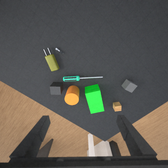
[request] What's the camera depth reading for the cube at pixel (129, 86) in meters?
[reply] approximately 0.271 meters
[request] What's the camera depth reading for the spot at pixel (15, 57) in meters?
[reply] approximately 0.257 meters
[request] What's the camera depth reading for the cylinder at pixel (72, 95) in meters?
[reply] approximately 0.254 meters
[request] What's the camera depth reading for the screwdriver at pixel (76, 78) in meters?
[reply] approximately 0.270 meters
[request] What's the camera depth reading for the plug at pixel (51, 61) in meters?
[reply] approximately 0.245 meters
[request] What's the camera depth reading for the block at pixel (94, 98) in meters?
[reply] approximately 0.269 meters
